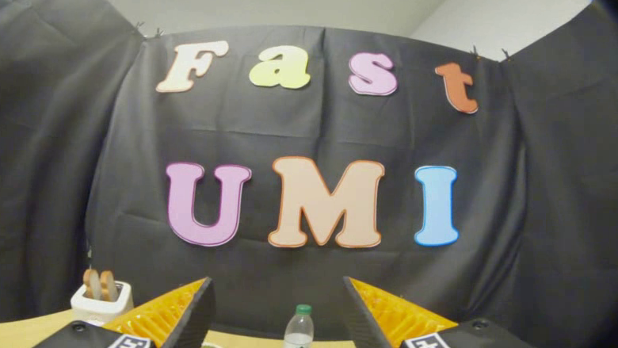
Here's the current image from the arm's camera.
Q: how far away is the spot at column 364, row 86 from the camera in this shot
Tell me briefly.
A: 91.0 centimeters, roughly.
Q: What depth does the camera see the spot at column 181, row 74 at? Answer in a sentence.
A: That's 93.0 centimeters.
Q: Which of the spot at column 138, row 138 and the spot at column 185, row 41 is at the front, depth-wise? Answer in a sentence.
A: That would be the spot at column 138, row 138.
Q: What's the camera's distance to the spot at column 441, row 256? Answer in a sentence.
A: Its depth is about 72.7 centimeters.
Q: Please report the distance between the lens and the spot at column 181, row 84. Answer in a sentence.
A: I'd estimate 91.3 centimeters.
